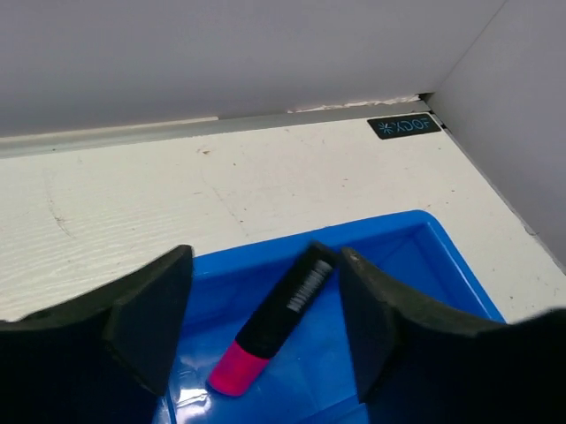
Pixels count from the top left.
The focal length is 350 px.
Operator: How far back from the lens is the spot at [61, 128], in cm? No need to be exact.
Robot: Depth: 30 centimeters.
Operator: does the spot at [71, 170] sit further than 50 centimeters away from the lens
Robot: No.
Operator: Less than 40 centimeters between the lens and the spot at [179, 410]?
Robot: Yes.
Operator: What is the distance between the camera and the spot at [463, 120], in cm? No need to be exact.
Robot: Depth: 49 centimeters.
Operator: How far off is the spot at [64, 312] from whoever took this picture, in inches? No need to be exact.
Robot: Its depth is about 3 inches.
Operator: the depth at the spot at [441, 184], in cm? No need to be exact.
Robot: It's about 39 centimeters away.
